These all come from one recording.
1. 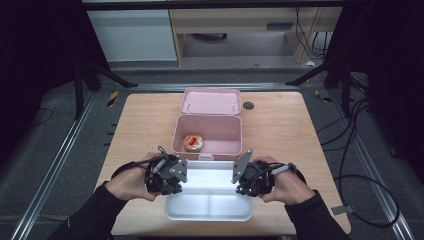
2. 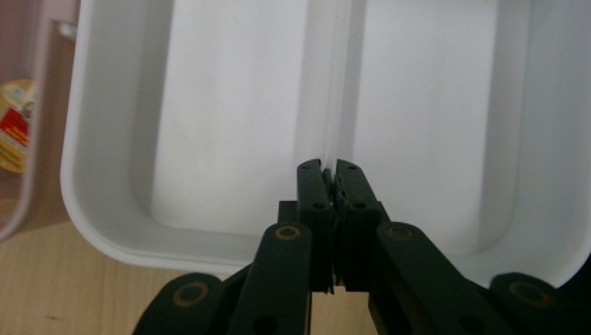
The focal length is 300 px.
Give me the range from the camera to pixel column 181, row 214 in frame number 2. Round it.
about 21 cm
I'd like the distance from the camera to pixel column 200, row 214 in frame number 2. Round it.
about 21 cm
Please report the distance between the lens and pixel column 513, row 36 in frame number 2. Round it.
about 21 cm
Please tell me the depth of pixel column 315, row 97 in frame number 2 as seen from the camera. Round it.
about 20 cm
